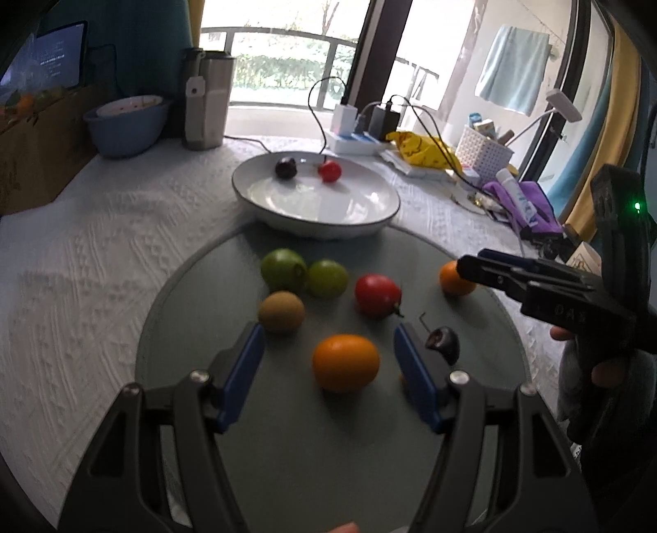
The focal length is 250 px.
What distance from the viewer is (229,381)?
2.83 inches

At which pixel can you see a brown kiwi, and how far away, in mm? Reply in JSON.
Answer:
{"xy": [281, 311], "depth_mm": 141}

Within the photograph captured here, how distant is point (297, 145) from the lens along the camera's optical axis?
406 mm

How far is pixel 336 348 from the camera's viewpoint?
122mm

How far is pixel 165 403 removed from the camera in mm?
60

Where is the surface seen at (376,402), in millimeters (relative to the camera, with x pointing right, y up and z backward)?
(30, -82, -132)

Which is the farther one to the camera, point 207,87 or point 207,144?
point 207,144

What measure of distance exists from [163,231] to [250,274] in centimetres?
10.1

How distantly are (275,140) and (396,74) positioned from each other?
1.943 m

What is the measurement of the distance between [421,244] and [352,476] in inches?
8.96

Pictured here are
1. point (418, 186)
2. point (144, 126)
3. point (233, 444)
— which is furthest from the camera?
point (418, 186)

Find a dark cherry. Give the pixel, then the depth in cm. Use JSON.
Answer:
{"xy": [443, 342], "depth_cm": 14.7}

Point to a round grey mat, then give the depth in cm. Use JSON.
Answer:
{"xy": [312, 443], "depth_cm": 10.9}

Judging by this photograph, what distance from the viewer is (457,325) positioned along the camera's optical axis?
186mm

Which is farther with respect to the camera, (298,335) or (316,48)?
(316,48)

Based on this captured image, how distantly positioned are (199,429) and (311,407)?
3.39 inches

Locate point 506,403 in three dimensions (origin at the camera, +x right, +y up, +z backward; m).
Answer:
(0.060, -0.047, -0.058)

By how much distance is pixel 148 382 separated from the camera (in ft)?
0.351

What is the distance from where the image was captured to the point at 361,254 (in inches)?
8.85

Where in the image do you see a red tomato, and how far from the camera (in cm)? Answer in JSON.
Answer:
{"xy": [377, 295], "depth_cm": 16.2}

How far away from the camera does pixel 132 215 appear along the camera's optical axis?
198 millimetres
